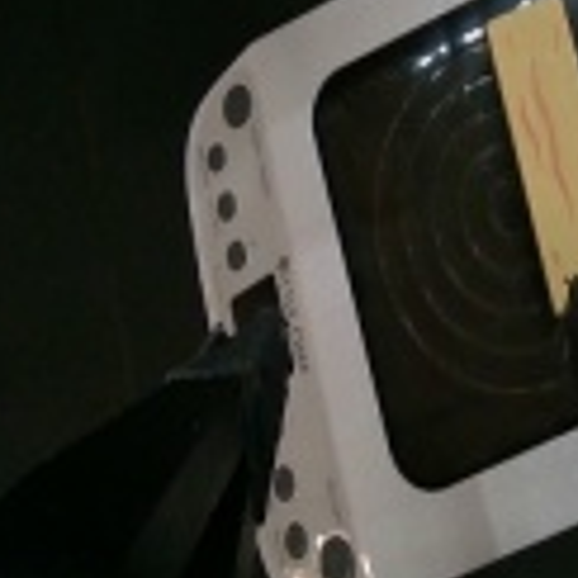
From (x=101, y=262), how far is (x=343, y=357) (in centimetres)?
12.2

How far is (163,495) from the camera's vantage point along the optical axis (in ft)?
0.28

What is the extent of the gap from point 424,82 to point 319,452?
98 millimetres

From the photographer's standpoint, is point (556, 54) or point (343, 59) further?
point (343, 59)

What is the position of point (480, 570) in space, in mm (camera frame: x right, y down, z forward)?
(64, 71, 245)

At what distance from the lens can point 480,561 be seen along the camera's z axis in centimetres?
21.8

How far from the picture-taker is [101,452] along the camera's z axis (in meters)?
0.10

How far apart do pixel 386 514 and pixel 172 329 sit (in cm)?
11.0

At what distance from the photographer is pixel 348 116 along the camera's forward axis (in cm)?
25.5

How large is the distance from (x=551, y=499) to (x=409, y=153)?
0.09 m

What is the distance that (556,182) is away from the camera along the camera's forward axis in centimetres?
21.4

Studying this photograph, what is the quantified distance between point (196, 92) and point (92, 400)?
4.01 inches

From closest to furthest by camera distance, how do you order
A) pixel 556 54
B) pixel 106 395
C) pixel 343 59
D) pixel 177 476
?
pixel 177 476
pixel 556 54
pixel 343 59
pixel 106 395

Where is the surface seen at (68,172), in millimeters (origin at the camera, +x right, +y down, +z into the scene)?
(-93, -37, 330)

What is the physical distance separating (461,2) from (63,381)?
19.0 cm

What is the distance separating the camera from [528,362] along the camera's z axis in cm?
22.1

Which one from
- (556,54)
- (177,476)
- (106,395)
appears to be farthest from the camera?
(106,395)

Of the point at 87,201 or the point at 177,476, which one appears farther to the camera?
the point at 87,201

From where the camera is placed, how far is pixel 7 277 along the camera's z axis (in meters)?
0.33

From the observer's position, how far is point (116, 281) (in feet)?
1.02

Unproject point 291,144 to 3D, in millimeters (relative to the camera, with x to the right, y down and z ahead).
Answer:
(1, -38, 259)

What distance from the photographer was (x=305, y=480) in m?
0.24

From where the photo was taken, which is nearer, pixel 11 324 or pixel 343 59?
pixel 343 59
